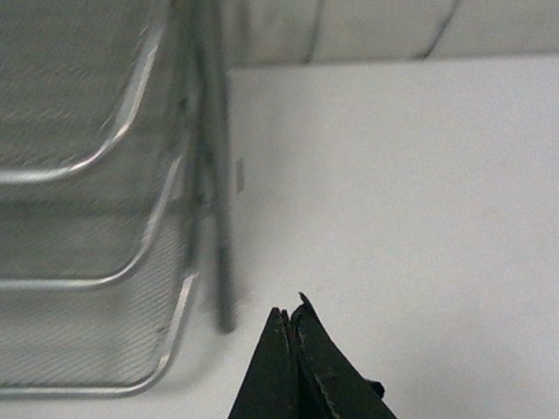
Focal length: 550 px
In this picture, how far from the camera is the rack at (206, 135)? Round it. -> 29 centimeters.
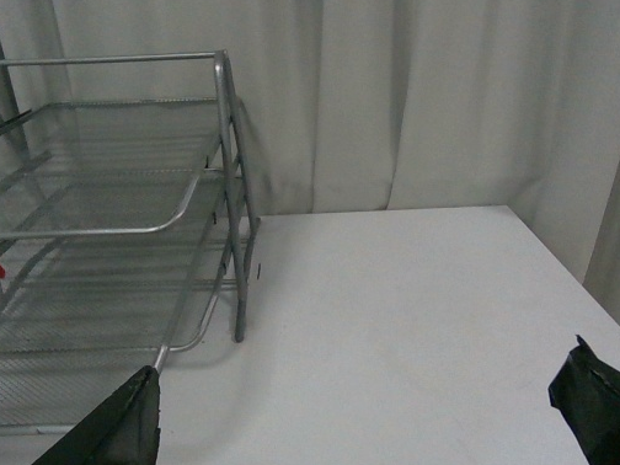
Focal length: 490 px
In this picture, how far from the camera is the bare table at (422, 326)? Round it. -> 52 centimeters.
